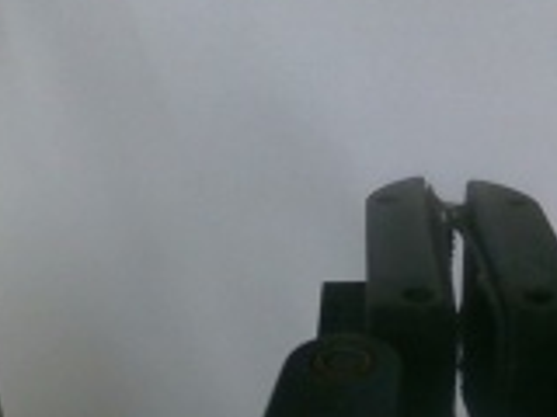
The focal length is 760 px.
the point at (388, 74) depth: 23.6 cm
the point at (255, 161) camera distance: 24.4 cm
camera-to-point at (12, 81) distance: 26.3 cm
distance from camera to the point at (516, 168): 22.5 cm
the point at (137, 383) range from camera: 24.8 cm
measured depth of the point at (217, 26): 24.9 cm
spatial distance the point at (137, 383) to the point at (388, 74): 12.6 cm
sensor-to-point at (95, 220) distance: 25.4 cm
